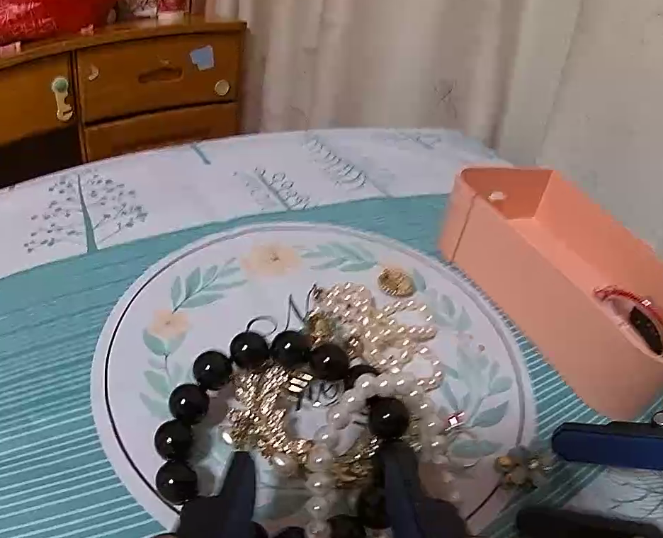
From the look of it, point (236,358) is 15.1 centimetres from the camera.
From where the picture was taken, point (644,532) is about 9.0 centimetres away.
The vector from point (518,202) to point (385,287) has a length of 16.0 centimetres.
The camera's distance to point (104,358) comes out to 16.8 centimetres.
From point (438,65) to point (236,358) it is 53.6 centimetres.
Point (385,287) appears at a camera distance of 22.8 centimetres.
